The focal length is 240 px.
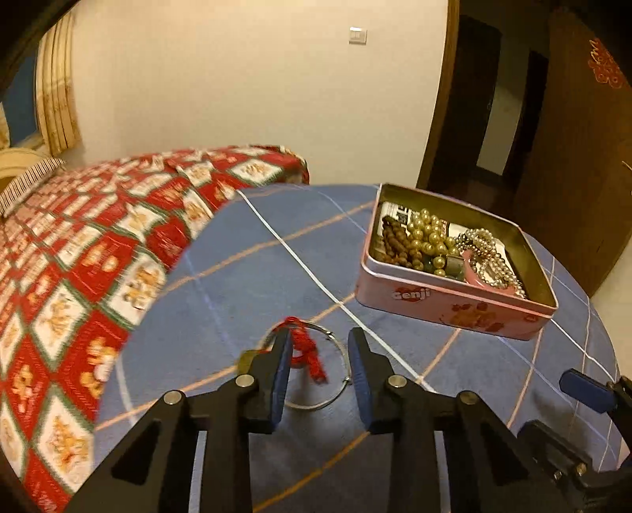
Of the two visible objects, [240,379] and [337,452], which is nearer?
[240,379]

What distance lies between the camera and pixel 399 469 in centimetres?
4.4

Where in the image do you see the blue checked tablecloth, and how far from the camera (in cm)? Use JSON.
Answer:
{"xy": [237, 276], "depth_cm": 20.0}

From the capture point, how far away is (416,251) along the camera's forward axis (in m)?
0.205

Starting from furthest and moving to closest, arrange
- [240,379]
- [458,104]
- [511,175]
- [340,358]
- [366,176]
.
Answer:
[511,175] > [458,104] > [366,176] > [340,358] > [240,379]

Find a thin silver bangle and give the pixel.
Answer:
[312,407]

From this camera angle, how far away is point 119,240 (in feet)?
0.737

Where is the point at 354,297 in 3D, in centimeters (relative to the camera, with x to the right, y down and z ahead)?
(3.1, 2.2, 20.1)

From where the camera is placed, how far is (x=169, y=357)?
5.49 inches

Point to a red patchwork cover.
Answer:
[99, 237]

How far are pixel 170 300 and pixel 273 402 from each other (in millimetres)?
148

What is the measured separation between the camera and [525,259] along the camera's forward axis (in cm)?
20.9

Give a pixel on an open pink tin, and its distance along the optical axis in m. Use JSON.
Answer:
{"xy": [454, 308], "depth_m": 0.168}

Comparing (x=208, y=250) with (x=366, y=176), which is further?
(x=366, y=176)

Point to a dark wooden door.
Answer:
[573, 158]

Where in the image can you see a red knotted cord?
[306,349]

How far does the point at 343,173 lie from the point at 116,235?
4.222ft

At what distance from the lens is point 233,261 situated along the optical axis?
0.210 metres

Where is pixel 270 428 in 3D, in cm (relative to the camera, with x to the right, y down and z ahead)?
(-1.5, 5.0, 6.5)

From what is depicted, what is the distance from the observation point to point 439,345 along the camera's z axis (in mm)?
169

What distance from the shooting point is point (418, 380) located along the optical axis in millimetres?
149

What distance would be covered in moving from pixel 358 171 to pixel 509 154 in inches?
97.32

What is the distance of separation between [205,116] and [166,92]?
40.1 cm
